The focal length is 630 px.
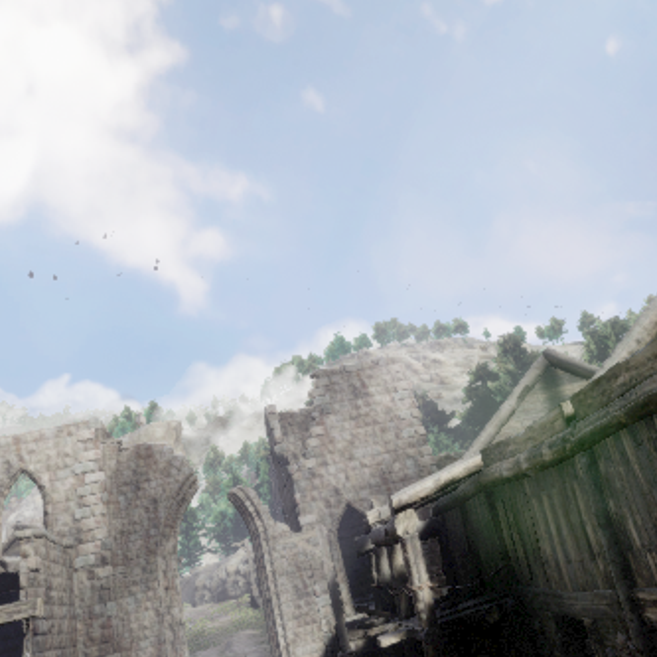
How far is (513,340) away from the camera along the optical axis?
208 ft

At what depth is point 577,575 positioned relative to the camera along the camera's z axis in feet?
37.0

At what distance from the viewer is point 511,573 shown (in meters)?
14.1

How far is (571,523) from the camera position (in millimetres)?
11200

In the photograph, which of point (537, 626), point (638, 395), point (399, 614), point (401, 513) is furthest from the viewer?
point (399, 614)

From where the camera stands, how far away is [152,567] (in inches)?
946

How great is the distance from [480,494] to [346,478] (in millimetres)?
11498

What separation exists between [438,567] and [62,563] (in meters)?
13.8

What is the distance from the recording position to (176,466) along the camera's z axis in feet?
83.8

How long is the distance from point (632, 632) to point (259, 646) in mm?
24499

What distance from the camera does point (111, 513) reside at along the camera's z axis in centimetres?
2438

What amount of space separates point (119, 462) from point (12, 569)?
22.7 ft

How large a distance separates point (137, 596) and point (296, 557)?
594cm

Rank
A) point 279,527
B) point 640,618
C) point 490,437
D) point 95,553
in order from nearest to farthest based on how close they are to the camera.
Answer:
point 640,618, point 490,437, point 95,553, point 279,527

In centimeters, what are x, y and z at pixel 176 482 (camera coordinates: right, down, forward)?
(-599, 592, 2536)

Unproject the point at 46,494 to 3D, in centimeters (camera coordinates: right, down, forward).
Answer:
(-1059, 608, 2413)

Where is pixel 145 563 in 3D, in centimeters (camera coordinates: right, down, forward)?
(-680, 855, 2404)

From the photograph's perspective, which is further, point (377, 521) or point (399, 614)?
point (377, 521)

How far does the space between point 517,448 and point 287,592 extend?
14.6 metres

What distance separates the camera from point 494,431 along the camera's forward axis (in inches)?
782

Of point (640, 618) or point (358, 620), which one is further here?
point (358, 620)

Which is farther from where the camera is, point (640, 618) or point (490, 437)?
point (490, 437)

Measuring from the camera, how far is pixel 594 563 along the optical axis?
1060 centimetres
